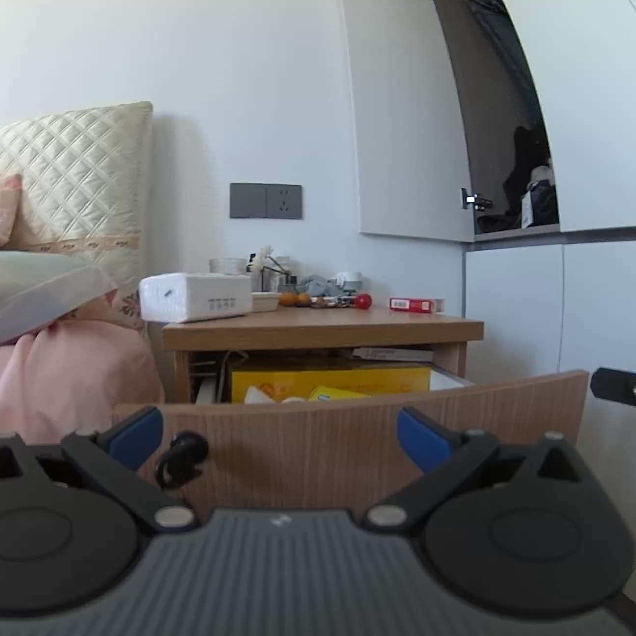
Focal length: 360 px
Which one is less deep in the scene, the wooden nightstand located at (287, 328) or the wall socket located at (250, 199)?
The wooden nightstand.

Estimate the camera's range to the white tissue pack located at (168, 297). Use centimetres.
41.7 centimetres.

